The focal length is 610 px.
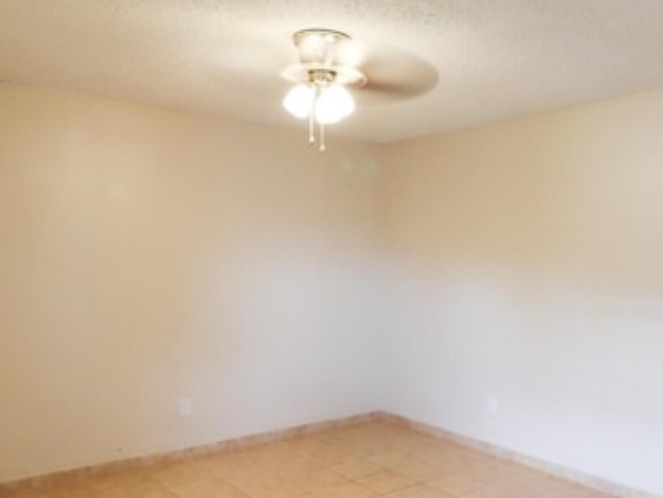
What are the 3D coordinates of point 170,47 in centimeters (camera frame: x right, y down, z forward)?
(-73, -94, 308)

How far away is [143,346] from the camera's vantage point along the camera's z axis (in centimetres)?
425

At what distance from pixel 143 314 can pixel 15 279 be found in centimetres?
75

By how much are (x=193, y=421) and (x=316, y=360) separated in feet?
3.49

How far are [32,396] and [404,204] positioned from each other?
298 centimetres

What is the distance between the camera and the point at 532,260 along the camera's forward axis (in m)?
4.02

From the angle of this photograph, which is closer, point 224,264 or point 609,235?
point 609,235

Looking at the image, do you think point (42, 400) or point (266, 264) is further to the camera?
point (266, 264)

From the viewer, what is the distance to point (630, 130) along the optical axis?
344 cm

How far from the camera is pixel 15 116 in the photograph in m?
3.87

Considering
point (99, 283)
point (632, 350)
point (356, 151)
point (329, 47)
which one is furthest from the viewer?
point (356, 151)

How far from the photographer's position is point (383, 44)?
2863 mm

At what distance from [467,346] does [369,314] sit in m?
1.02

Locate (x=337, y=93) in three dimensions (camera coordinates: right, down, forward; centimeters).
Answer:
(5, -70, 287)

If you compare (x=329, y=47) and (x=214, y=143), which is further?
(x=214, y=143)

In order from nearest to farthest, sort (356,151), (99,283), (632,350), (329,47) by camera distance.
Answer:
(329,47) → (632,350) → (99,283) → (356,151)

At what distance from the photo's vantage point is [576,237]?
3745 mm

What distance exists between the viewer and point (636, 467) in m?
3.34

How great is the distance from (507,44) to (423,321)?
2.66 m

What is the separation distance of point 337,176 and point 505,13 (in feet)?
9.20

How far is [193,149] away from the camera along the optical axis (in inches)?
175

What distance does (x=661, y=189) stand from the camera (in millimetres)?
3289

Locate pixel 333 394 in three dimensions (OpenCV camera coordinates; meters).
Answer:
(0.04, 1.21, 5.07)
